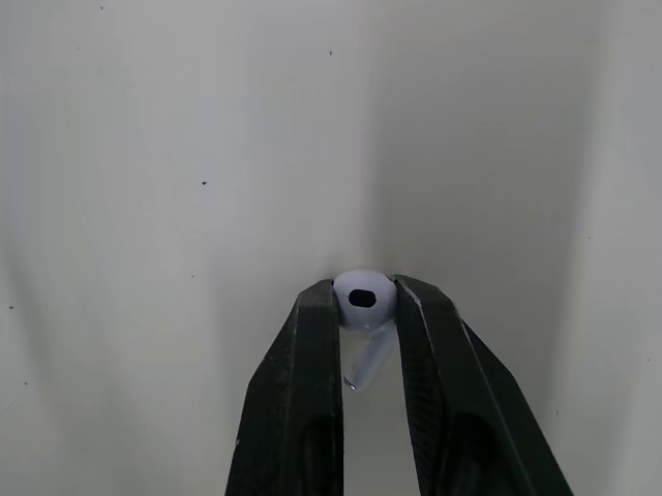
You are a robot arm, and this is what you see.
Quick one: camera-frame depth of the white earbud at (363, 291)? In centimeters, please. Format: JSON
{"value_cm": 9}

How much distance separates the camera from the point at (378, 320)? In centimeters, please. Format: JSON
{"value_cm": 9}

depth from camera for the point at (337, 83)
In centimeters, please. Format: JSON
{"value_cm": 9}

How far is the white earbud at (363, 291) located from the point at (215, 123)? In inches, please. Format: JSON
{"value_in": 2}

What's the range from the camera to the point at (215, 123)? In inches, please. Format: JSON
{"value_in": 4}

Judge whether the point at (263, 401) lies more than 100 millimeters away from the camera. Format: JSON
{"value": false}

